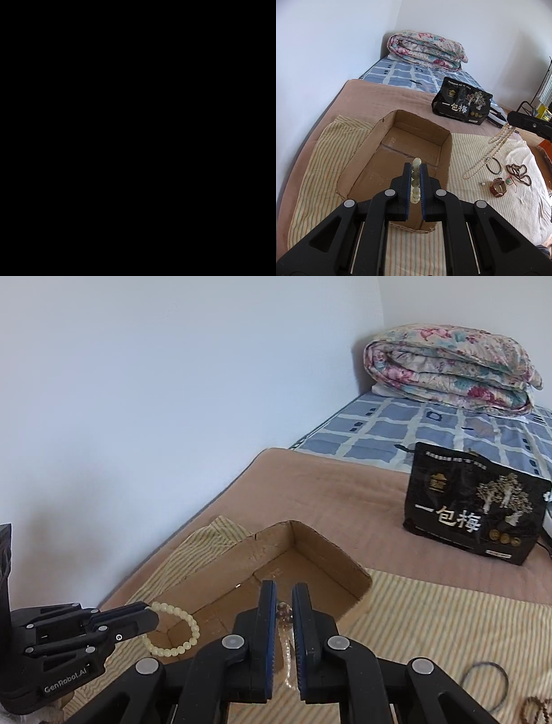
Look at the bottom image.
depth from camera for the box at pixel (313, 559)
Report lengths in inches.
15.6

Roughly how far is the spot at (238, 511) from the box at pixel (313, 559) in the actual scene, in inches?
8.1

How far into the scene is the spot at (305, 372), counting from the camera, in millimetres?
771

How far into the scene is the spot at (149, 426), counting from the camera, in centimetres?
44.3

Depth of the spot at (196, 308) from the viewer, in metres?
0.432

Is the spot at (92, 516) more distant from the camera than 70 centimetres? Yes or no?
No

